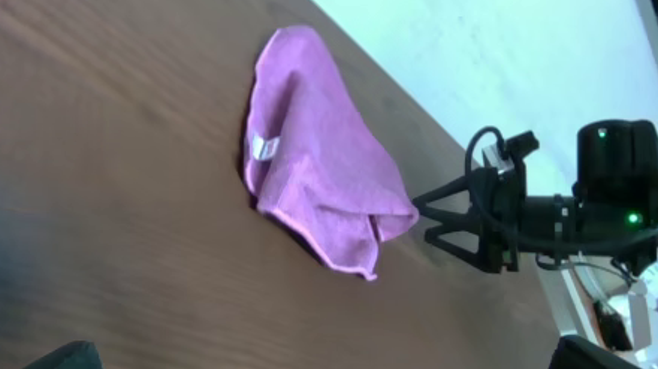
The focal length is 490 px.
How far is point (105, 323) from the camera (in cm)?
23.6
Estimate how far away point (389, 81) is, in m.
0.758
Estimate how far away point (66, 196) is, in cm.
24.7
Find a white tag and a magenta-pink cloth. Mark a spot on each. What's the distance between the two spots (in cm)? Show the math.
White tag: pixel (263, 147), depth ≈ 39.3 cm
Magenta-pink cloth: pixel (323, 181), depth ≈ 38.8 cm
Difference in the image plane ≈ 5.6 cm
Depth difference = 39.3 - 38.8 = 0.5 cm
Straight-line distance = √(difference in the image plane² + depth difference²) = √(5.6² + 0.5²) = 5.6 cm
